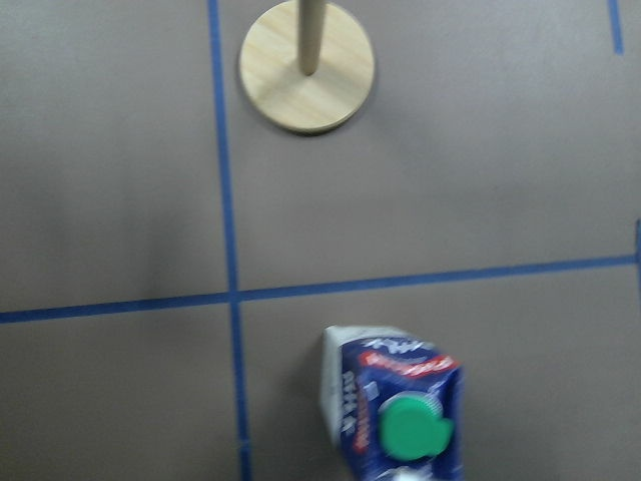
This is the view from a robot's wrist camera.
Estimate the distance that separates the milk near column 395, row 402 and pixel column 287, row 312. Going straight from the milk near column 395, row 402 to pixel column 287, row 312 covers 7.8 inches.
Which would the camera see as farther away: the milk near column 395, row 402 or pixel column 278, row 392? Comparing pixel column 278, row 392 and the milk near column 395, row 402, the more distant object is pixel column 278, row 392.
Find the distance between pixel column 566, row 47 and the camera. The estimated depth of pixel column 566, row 47 from the camera is 18.4 inches.
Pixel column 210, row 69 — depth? The distance from the camera to pixel column 210, row 69 comes out to 17.4 inches.
